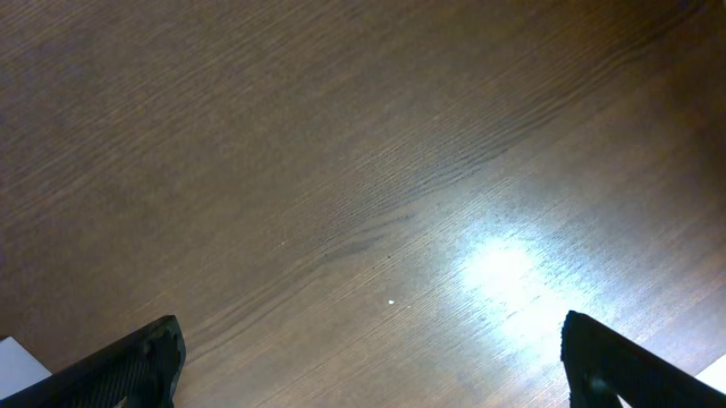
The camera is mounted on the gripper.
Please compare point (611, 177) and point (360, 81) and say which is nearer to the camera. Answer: point (360, 81)
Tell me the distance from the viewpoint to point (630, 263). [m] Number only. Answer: 0.396
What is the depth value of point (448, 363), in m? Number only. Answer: 0.374
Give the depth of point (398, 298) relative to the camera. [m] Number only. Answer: 0.352
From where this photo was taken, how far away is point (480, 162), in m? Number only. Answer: 0.344
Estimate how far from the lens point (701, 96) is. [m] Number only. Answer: 0.377
